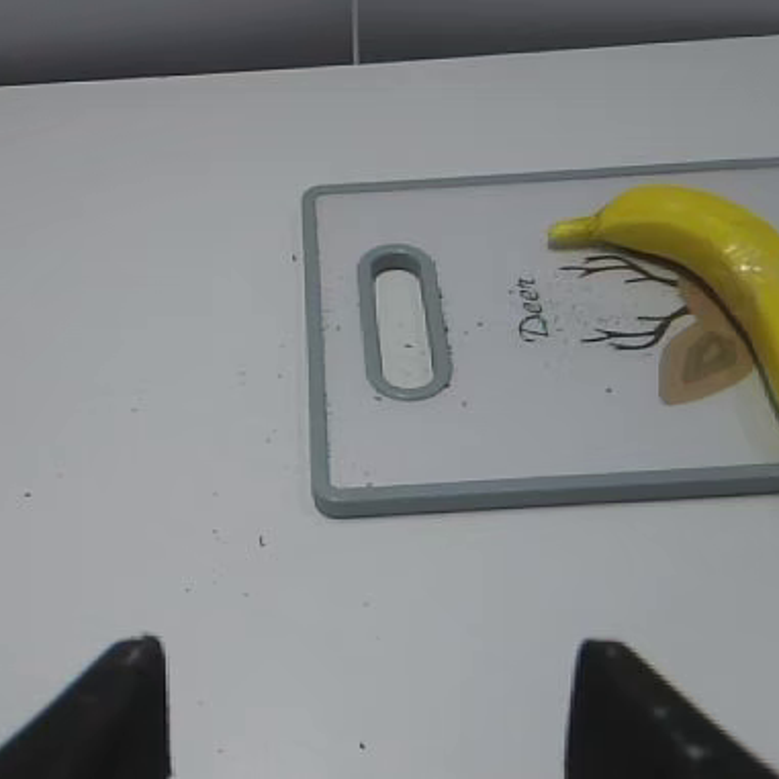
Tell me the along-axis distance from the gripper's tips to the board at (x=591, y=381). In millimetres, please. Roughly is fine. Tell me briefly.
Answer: Approximately 337 millimeters.
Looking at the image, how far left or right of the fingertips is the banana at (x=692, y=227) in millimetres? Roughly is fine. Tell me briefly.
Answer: 158 millimeters right to line up with the banana.
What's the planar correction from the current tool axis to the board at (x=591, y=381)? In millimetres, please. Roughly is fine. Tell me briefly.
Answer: The gripper should go 106 millimeters right and 59 millimeters down.
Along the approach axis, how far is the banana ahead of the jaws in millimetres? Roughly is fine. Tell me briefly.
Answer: Something like 385 millimeters.
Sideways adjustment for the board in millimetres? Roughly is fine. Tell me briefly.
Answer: Maybe 106 millimeters right.
